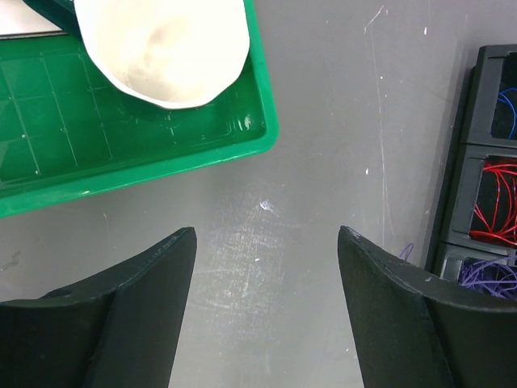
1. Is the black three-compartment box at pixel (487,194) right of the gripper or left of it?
right
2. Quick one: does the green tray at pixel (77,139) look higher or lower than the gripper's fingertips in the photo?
higher
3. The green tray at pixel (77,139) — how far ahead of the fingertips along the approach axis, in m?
0.103
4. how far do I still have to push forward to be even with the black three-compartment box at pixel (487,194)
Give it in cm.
20.7
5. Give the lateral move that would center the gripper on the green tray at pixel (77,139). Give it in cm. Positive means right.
-14.3
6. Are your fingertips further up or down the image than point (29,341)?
up
